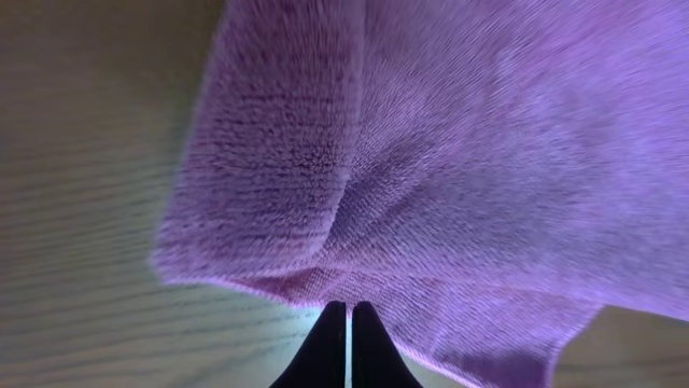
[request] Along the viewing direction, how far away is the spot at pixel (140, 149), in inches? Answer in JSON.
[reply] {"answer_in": 5.0}
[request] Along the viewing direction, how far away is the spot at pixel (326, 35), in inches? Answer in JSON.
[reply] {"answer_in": 4.1}
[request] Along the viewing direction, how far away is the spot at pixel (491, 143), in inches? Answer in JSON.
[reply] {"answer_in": 5.4}
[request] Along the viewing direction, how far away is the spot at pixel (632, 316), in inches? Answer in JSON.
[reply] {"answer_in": 7.3}
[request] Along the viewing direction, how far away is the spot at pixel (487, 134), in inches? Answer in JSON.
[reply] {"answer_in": 5.4}
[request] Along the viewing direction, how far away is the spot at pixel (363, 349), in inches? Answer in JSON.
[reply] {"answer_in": 2.6}
